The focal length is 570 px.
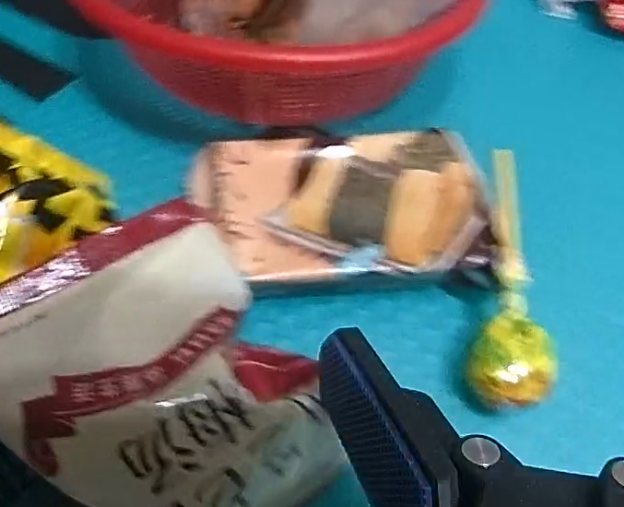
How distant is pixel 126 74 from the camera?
0.774 feet

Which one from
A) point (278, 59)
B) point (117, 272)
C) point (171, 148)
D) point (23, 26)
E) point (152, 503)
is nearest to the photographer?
point (152, 503)

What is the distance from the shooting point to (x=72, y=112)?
22.0cm

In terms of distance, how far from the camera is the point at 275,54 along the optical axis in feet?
0.52

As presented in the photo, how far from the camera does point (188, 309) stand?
0.388ft

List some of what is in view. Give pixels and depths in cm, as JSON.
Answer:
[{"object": "white-and-red bag", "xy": [138, 380], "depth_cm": 10.4}, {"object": "lollipop", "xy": [512, 361], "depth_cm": 15.2}, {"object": "biscuit pack", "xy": [359, 205], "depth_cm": 17.7}, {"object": "red basket", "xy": [276, 85], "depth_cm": 17.5}, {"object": "yellow packet", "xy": [9, 195], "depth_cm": 12.5}]

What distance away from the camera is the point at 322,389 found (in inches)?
4.68

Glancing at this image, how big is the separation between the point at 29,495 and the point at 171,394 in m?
0.07

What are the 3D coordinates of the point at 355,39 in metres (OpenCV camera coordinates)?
(0.018, -0.075, 0.193)

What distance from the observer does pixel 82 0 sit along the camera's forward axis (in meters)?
0.17

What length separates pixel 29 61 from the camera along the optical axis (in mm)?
238

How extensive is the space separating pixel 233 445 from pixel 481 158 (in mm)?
160

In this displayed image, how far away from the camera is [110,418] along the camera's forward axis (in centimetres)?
10.1

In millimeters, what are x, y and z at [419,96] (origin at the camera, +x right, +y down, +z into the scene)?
(49, -65, 238)

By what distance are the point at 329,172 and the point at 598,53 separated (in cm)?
19.7

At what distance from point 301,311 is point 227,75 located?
0.253 ft

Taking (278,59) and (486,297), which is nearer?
(278,59)

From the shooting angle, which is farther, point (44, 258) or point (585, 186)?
point (585, 186)
